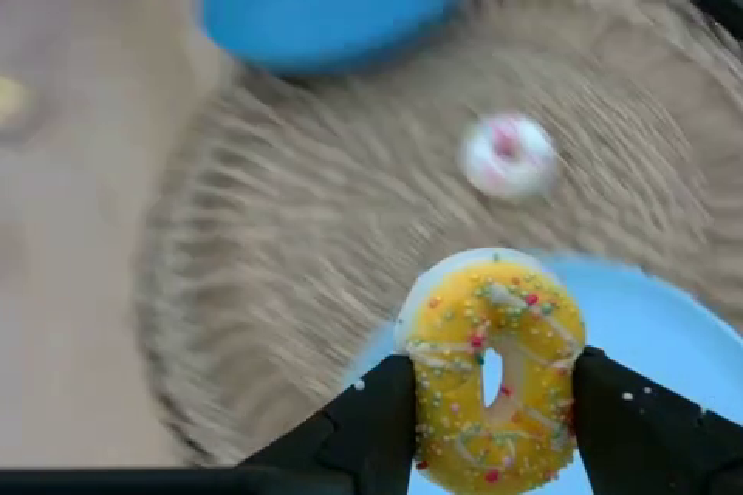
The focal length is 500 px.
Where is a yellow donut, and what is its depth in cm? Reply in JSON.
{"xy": [489, 302], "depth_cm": 9.7}
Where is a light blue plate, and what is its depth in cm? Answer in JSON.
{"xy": [653, 330], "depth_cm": 21.3}
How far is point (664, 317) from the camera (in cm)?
21.1
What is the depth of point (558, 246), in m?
0.251
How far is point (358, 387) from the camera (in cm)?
8.2
